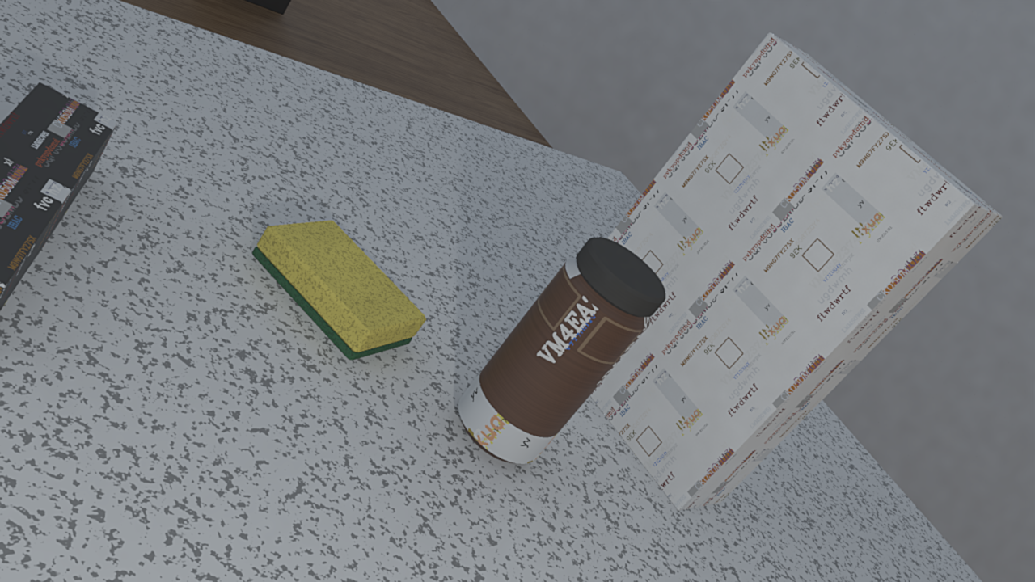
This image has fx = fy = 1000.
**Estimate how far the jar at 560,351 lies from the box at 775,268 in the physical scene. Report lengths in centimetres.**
17.7

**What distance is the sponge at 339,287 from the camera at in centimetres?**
61.3

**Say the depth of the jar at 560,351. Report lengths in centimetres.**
57.3

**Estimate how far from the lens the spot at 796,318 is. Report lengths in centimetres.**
64.9

